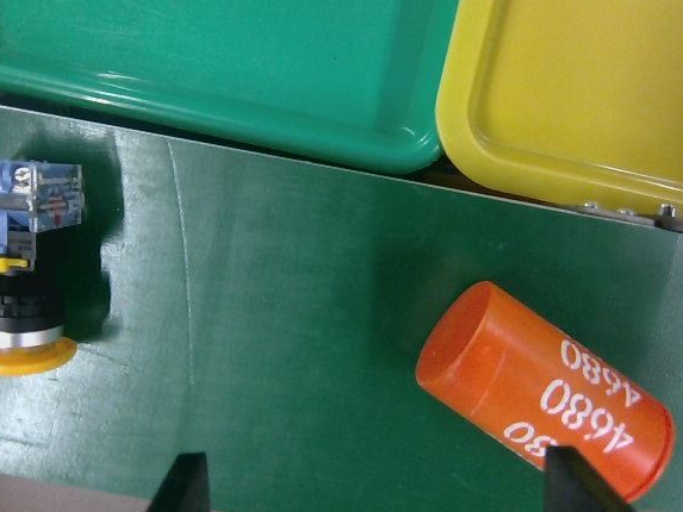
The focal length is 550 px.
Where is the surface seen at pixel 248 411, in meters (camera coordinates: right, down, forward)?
(-0.038, 0.063, 0.224)

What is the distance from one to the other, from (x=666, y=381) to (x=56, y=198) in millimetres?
247

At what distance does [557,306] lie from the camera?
22.1 cm

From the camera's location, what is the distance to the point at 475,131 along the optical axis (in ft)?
0.856

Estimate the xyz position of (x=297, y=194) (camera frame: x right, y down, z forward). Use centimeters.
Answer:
(-1.7, -2.4, 21.5)

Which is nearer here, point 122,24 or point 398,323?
point 398,323

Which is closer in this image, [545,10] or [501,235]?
[501,235]

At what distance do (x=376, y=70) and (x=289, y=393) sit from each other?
162 millimetres

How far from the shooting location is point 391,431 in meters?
0.225

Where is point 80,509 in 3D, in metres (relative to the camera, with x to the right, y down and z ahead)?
(-0.147, 0.143, 0.307)

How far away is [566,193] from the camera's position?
0.256 meters

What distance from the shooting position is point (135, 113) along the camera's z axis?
255 mm

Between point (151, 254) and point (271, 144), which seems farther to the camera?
point (271, 144)

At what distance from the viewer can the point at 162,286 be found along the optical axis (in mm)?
218

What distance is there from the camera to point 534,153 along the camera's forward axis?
281 mm

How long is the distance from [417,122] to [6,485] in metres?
0.299

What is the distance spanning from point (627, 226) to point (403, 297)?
0.300ft

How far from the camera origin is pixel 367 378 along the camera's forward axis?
22.3cm

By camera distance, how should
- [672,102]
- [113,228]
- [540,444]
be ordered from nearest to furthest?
1. [540,444]
2. [113,228]
3. [672,102]

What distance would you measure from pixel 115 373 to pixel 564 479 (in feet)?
0.556

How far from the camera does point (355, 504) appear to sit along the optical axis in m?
0.228

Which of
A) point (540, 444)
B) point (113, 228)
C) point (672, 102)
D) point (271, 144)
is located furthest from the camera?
point (672, 102)
